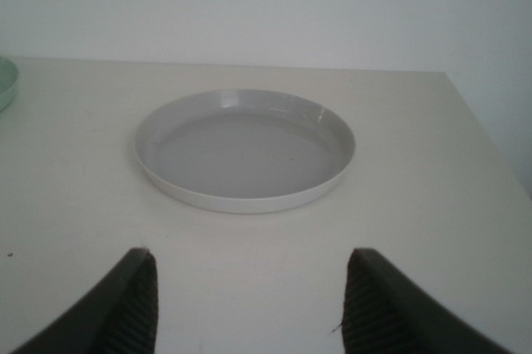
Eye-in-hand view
remaining TCP advance to the grey-blue bowl seen at (245,148)?
A: 1.369 metres B: 2.744 metres C: 0.683 metres D: 0.341 metres
Answer:
D
